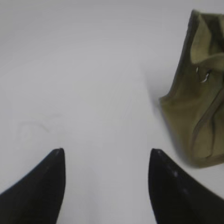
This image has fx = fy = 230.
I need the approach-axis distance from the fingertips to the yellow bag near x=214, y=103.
Approx. 18.6 centimeters
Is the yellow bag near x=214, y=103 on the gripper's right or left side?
Right
